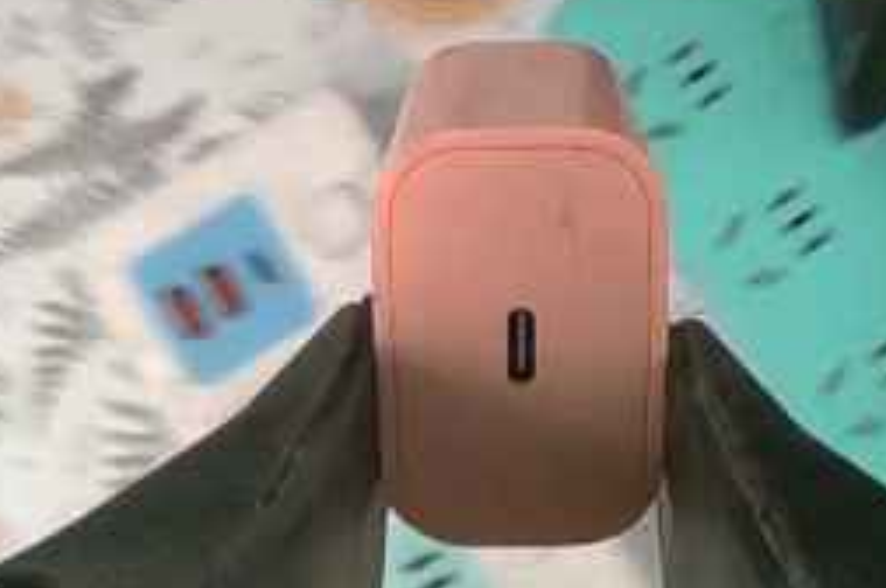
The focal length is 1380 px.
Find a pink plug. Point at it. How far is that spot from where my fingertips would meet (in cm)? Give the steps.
Where the fingertips would meet: at (526, 343), depth ~ 14.9 cm
Pink plug: at (523, 204), depth ~ 12.6 cm
Ahead = object depth - fingertip depth = 12.6 - 14.9 = -2.3 cm
Right of the fingertips ~ 0.0 cm
Down from the fingertips ~ -1.6 cm
Total distance = sqrt(ahead**2 + right**2 + down**2) = sqrt((-2.3)**2 + 0.0**2 + (-1.6)**2) = 2.8 cm
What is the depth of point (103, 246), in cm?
32.4
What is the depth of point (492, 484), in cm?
13.1
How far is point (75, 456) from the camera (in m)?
0.348
